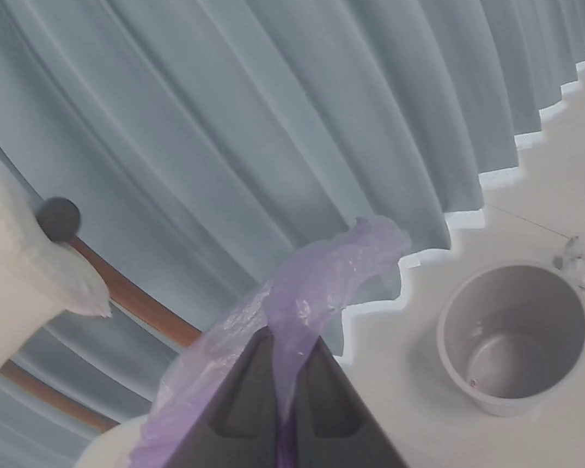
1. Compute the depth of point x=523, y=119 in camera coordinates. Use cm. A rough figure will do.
73
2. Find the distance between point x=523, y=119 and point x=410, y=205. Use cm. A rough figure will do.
58
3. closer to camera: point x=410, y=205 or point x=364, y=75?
point x=364, y=75
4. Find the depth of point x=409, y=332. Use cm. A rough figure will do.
67
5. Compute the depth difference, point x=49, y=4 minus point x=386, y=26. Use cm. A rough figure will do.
-23
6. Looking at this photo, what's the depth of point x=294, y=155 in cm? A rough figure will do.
47
